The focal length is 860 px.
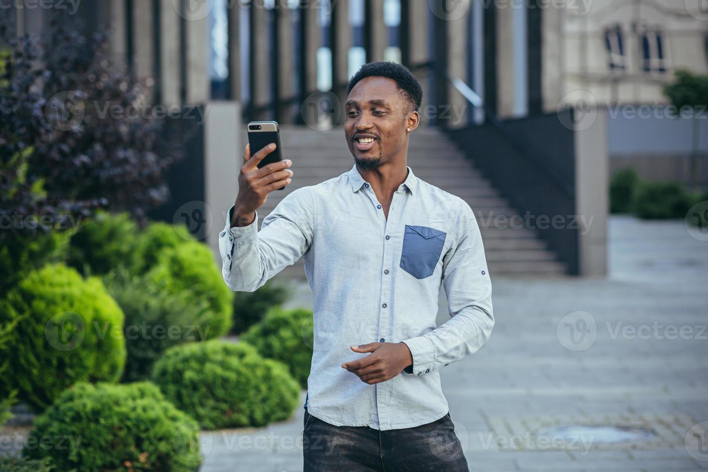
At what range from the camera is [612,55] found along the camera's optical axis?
48.3 meters

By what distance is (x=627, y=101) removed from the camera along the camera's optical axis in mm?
48875

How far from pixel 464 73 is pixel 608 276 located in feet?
31.1

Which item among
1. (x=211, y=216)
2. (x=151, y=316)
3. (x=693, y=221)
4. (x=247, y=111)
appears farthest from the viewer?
(x=247, y=111)

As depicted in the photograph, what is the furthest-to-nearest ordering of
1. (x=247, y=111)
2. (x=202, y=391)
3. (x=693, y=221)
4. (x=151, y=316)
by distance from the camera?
(x=247, y=111)
(x=693, y=221)
(x=151, y=316)
(x=202, y=391)

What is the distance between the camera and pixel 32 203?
6598 mm

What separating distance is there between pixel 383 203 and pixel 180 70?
35425 mm

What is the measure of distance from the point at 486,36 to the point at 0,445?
17609 millimetres

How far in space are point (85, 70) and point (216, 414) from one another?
18.9 ft

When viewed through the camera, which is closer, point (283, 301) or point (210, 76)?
point (283, 301)

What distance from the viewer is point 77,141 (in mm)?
9945

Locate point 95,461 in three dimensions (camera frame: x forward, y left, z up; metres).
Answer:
(4.77, 1.43, -1.24)

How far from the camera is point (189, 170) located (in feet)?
50.6

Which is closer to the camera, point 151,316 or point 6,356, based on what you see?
point 6,356

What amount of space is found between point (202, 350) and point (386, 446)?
4.25m

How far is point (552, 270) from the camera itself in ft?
50.0

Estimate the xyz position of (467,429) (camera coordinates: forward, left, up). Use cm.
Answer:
(646, -85, -145)

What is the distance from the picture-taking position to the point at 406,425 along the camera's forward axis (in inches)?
102

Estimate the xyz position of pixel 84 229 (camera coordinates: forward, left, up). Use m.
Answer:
(10.45, 3.27, 0.08)

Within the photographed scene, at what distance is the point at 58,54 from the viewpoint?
34.8ft

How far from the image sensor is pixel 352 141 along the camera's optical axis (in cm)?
262

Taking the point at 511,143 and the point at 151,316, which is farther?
the point at 511,143

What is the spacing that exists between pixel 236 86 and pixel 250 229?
2804 centimetres
